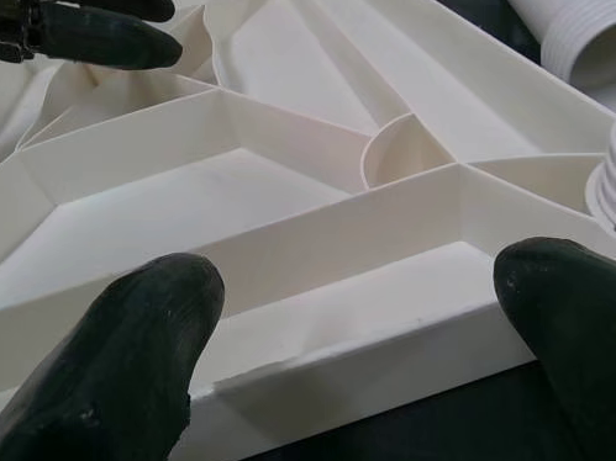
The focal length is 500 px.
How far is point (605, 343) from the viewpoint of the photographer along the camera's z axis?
0.230 ft

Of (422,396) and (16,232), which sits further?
(16,232)

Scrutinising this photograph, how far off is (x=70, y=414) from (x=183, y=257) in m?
0.043

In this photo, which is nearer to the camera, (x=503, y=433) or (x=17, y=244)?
(x=503, y=433)

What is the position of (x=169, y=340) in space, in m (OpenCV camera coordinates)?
(-0.021, 0.017, 0.077)

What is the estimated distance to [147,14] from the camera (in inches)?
12.11

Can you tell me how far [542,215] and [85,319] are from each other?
0.123m

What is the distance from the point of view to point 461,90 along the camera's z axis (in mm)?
238

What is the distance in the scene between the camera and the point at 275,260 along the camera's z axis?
0.172m

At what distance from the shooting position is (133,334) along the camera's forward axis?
68 millimetres

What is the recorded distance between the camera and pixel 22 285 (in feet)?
0.717

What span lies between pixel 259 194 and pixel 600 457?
183 millimetres

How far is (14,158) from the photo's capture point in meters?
0.242

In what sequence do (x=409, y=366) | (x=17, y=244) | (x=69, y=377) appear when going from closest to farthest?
(x=69, y=377) → (x=409, y=366) → (x=17, y=244)

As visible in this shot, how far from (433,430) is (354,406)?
0.080 ft

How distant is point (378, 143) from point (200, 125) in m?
0.103

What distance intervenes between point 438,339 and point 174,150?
0.597 feet

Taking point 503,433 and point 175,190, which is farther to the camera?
point 175,190

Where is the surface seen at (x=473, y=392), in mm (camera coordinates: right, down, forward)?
(49, 48, 149)

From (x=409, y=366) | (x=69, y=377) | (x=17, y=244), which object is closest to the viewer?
(x=69, y=377)

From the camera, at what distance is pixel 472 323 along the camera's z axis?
0.126 metres

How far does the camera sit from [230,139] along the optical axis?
0.867 feet

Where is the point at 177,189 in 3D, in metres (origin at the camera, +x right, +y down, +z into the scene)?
(-0.066, -0.021, 0.253)
